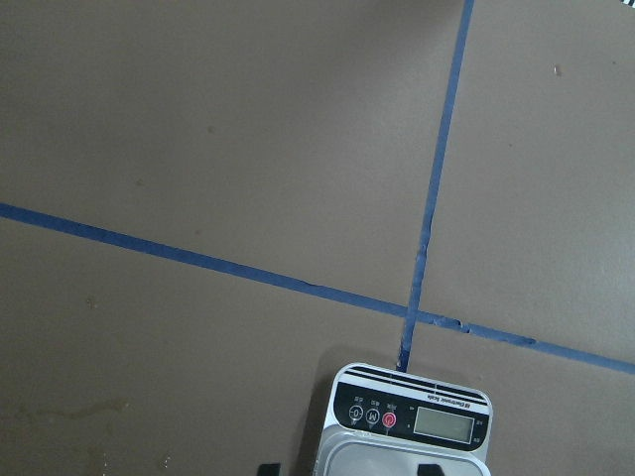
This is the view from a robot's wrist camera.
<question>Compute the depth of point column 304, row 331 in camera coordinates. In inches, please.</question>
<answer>Approx. 15.2 in.</answer>
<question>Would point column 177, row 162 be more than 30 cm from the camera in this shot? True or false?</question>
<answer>True.</answer>
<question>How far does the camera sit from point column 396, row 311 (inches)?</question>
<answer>Approx. 16.2 in.</answer>
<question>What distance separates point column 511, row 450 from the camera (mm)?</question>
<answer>Approx. 425 mm.</answer>
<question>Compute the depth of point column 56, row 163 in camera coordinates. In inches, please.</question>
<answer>Approx. 13.9 in.</answer>
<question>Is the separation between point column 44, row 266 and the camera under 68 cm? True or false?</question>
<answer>True.</answer>
